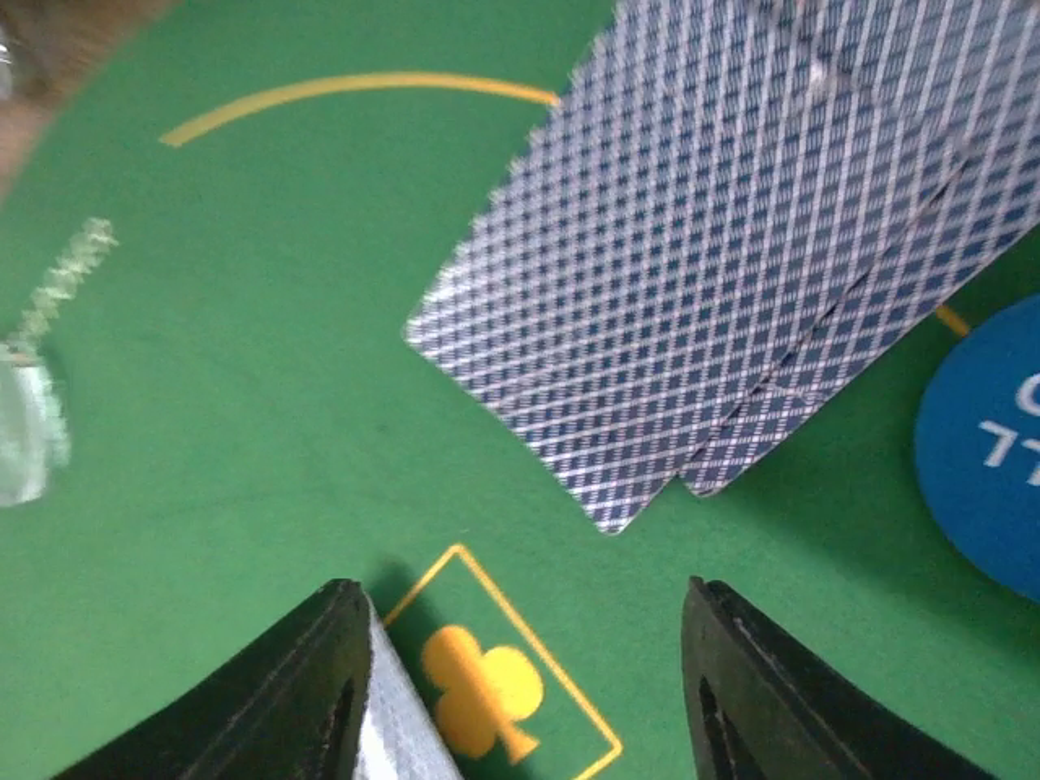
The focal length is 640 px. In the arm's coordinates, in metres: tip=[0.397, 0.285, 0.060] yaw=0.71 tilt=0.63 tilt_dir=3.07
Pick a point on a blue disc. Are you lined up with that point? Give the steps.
Blue disc: at (977, 439)
Spot straight below the gripper: (611, 558)
Offset right in the picture: about 0.060 m
Offset up in the picture: about 0.027 m
Picture right, in the arm's axes = (cos(yaw), sin(yaw)) = (cos(0.71), sin(0.71)) = (0.758, 0.652)
Picture up, in the arm's axes = (-sin(yaw), cos(yaw)) = (-0.652, 0.758)
Move = offset right * picture right + offset up * picture up = 0.060 * (0.758, 0.652) + 0.027 * (-0.652, 0.758) = (0.028, 0.060) m
Target = tip + move = (0.397, 0.285) + (0.028, 0.060) = (0.425, 0.345) m
Distance to move = sqrt(0.028^2 + 0.060^2) = 0.066 m
Lined up (within 0.02 m)? 0.066 >= 0.02, so no
